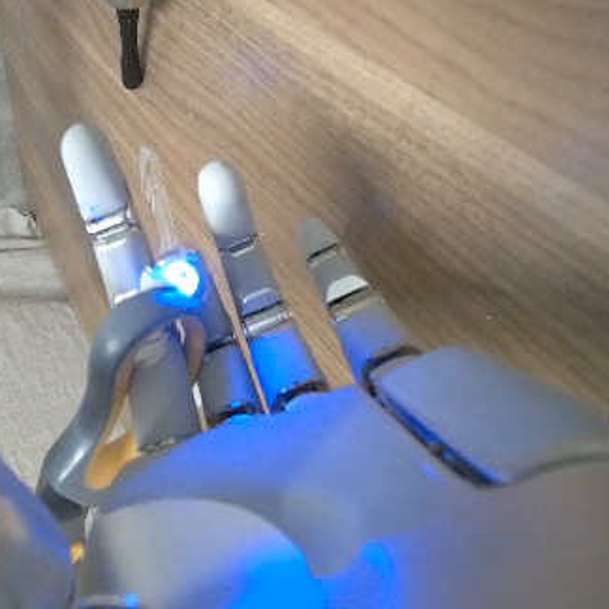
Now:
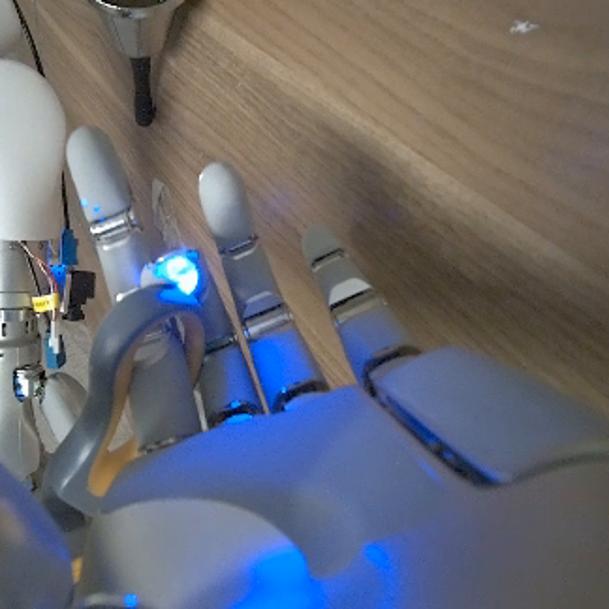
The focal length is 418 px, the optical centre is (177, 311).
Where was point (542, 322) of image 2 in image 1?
[553, 265]
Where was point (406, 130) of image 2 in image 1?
[412, 68]
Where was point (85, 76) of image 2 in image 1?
[70, 42]
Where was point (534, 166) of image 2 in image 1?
[551, 94]
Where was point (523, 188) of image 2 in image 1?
[537, 120]
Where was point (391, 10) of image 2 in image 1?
out of view
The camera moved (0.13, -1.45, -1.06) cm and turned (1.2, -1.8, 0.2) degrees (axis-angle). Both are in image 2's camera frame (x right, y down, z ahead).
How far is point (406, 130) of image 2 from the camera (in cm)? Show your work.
Match in image 1: (412, 68)
Lens distortion: small, but non-square pixels can throw off triangulation
Depth ≈ 16.7 cm
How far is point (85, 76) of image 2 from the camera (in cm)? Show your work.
Match in image 1: (70, 42)
Lens distortion: small, but non-square pixels can throw off triangulation
Depth ≈ 49.9 cm
